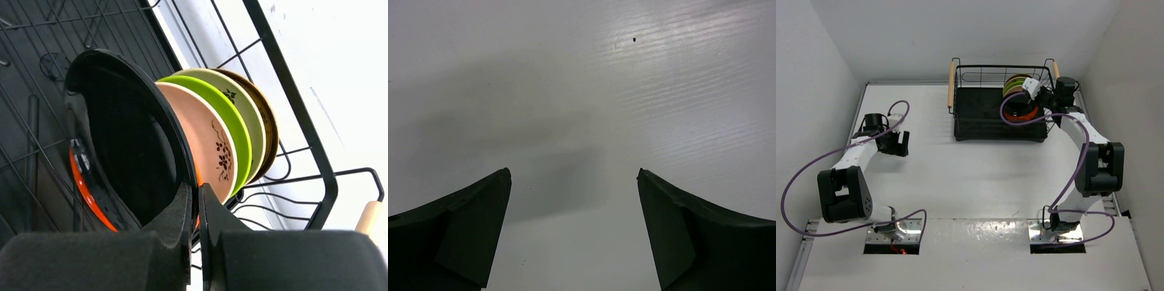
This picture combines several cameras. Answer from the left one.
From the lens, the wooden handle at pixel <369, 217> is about 22.9 centimeters away.
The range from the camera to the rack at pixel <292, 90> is 27.5 centimeters.
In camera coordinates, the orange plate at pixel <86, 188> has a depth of 23.2 centimeters.
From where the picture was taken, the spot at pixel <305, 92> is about 40.5 centimeters away.
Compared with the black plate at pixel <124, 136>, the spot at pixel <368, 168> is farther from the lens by 7.0 centimeters.
